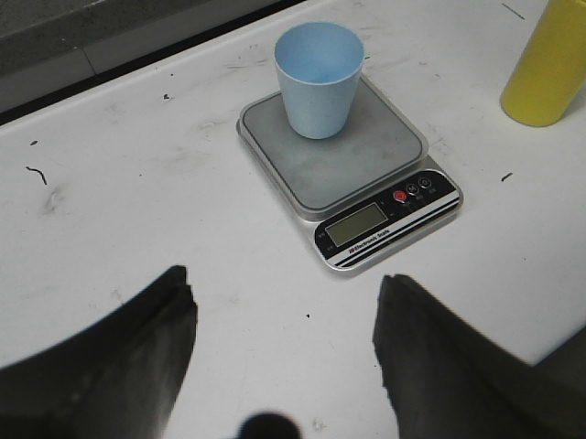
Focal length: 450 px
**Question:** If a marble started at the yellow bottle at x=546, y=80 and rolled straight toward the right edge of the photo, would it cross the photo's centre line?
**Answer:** no

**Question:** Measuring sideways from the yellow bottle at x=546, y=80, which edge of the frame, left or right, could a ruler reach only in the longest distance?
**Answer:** left

